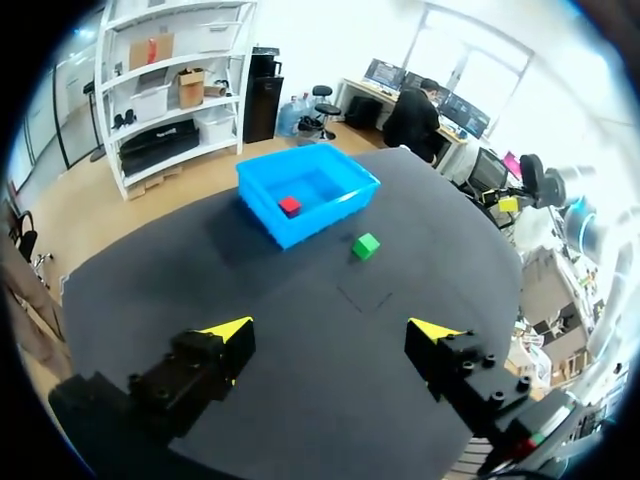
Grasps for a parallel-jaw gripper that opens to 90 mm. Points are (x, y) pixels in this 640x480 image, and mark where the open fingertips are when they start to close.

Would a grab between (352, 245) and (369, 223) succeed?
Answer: No

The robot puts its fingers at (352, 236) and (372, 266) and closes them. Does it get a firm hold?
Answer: Yes

